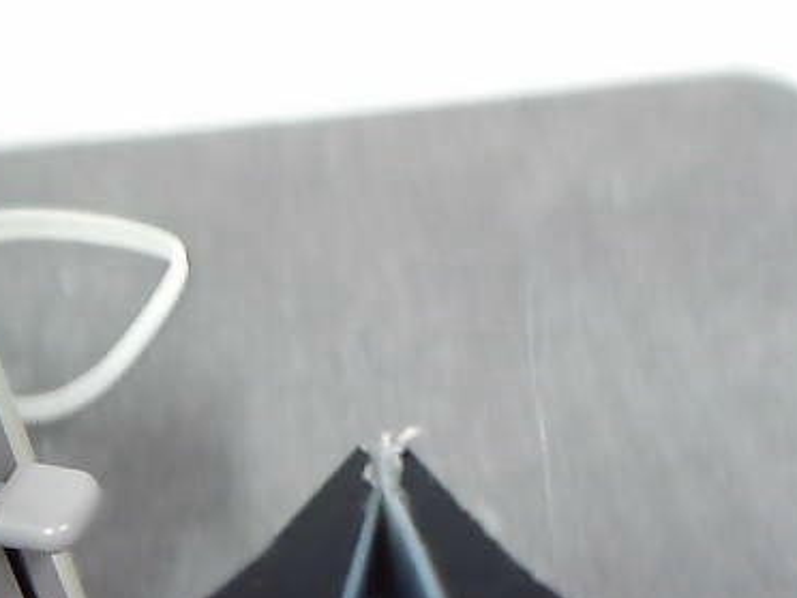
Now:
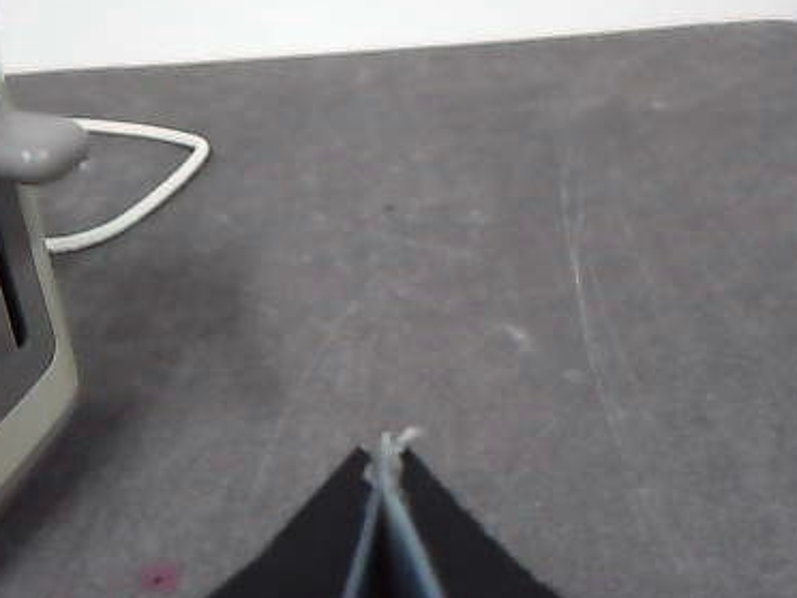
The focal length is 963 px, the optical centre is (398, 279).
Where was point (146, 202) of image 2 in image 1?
[132, 336]
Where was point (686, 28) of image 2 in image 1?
[647, 80]
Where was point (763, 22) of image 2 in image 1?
[721, 73]
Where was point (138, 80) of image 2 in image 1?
[108, 153]
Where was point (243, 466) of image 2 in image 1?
out of view
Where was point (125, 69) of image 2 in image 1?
[94, 137]
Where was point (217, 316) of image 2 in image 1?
[210, 492]
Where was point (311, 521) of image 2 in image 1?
on the gripper
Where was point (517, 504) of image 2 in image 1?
out of view
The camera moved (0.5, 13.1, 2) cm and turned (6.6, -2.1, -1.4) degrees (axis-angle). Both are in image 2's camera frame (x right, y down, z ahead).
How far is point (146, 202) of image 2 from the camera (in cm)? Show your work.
Same point in image 1: (132, 336)
Lens distortion: small
Corrected for the turn = (132, 336) rotated by (-6.6, 2.1, 1.4) degrees = (164, 441)
Disparity in y = 441 - 202 = 239 px
Pixels from centre = 441 - 279 = 162 px
Depth = (focal length * move down - pixels from centre * move ahead) / disparity = (963 * 13.1 - 162 * 2) / 239 = (12615.3 - 324) / 239 = 12291.3 / 239 = 51.4 cm
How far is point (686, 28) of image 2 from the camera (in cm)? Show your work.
Same point in image 1: (647, 80)
Lens distortion: small
Corrected for the turn = (647, 80) rotated by (-6.6, 2.1, 1.4) degrees = (684, 199)
Disparity in y = 199 - 28 = 171 px
Pixels from centre = 199 - 279 = -80 px
Depth = (focal length * move down - pixels from centre * move ahead) / disparity = (963 * 13.1 - (-80) * 2) / 171 = (12615.3 - (-160)) / 171 = 12775.3 / 171 = 74.7 cm
